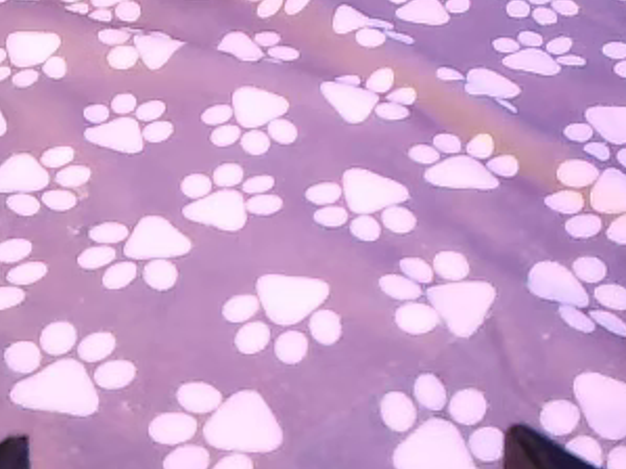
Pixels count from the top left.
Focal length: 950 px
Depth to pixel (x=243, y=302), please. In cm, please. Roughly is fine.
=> about 27 cm
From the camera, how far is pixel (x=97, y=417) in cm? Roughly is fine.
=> about 24 cm
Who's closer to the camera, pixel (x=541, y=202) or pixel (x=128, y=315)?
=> pixel (x=128, y=315)
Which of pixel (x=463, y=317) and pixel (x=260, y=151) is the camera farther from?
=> pixel (x=260, y=151)
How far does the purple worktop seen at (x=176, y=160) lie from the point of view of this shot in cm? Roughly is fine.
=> about 31 cm
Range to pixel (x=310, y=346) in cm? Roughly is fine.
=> about 26 cm
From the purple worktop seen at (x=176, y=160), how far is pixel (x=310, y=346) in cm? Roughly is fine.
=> about 9 cm
